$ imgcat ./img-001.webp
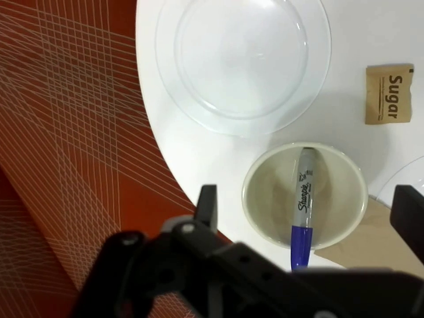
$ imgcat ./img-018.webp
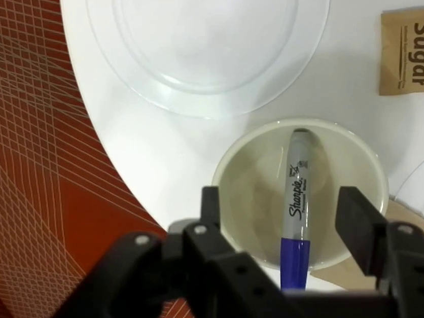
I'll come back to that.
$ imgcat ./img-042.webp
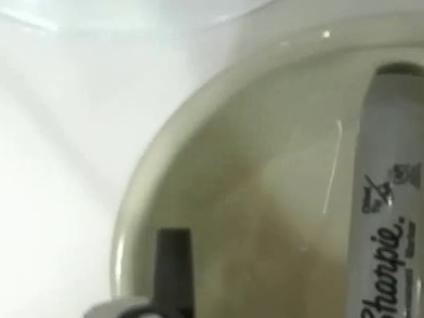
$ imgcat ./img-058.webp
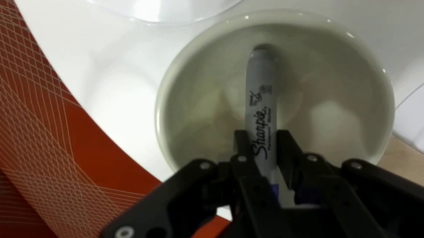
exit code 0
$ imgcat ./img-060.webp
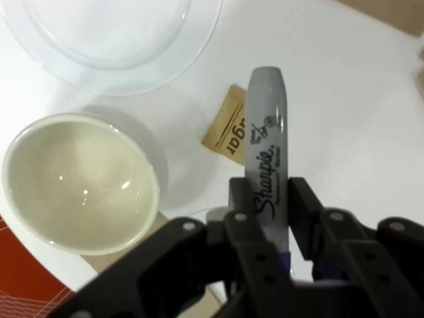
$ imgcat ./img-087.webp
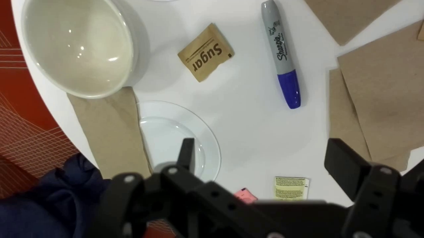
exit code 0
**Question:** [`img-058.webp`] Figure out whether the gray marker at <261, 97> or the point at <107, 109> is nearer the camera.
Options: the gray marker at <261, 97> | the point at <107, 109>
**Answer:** the gray marker at <261, 97>

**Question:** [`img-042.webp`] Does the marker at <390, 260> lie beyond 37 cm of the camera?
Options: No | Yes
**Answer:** No

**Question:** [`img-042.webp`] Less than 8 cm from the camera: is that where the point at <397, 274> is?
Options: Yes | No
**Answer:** No

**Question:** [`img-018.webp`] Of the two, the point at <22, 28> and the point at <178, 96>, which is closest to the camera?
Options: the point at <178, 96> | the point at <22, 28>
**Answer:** the point at <178, 96>

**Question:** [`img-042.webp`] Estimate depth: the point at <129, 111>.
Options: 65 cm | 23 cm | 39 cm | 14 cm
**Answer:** 23 cm

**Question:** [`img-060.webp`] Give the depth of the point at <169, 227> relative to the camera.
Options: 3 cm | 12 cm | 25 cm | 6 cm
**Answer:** 12 cm

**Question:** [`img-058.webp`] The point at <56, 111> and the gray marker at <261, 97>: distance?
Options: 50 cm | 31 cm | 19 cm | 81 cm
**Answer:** 50 cm

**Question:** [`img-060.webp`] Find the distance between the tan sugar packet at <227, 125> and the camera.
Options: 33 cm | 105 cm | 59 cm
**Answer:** 33 cm

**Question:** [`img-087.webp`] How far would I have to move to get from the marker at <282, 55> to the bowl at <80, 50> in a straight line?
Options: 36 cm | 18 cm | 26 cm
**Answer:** 26 cm

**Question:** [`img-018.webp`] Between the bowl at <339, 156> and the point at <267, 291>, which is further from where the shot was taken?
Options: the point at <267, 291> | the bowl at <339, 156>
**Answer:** the bowl at <339, 156>

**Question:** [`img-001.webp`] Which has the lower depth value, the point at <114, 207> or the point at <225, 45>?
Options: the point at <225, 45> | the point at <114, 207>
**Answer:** the point at <225, 45>

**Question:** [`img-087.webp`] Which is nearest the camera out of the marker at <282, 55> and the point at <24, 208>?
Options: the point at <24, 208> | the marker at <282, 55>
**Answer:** the marker at <282, 55>

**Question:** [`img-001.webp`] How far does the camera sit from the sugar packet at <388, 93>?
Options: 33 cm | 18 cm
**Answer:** 33 cm

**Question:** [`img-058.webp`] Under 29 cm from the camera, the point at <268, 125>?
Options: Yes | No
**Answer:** Yes

